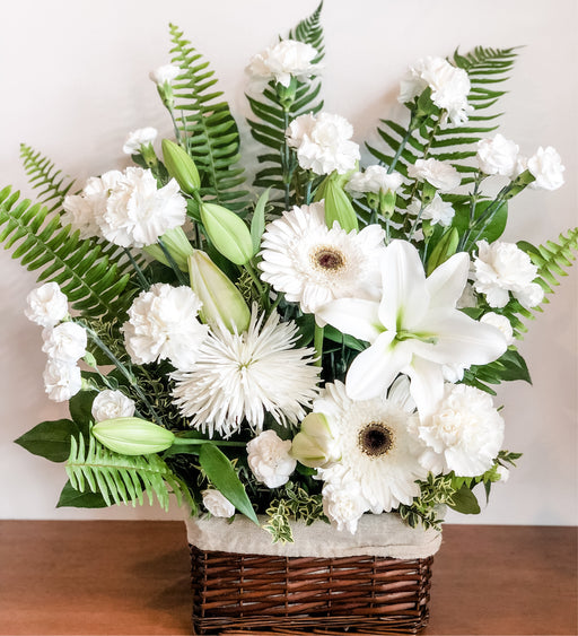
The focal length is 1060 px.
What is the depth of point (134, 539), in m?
1.15
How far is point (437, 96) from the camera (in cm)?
92.7
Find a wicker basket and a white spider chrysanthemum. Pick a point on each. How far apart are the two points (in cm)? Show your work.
Wicker basket: pixel (307, 583), depth ≈ 94.8 cm
White spider chrysanthemum: pixel (247, 377), depth ≈ 86.6 cm
Offset across the image ≈ 19.4 cm
Depth offset = 94.8 − 86.6 = 8.2 cm
Straight-line distance = √(offset across the image² + depth offset²) = √(19.4² + 8.2²) = 21.1 cm
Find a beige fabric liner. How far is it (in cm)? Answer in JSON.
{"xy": [316, 539], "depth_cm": 92.5}
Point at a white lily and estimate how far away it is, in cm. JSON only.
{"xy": [413, 329], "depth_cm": 85.2}
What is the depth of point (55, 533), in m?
1.16
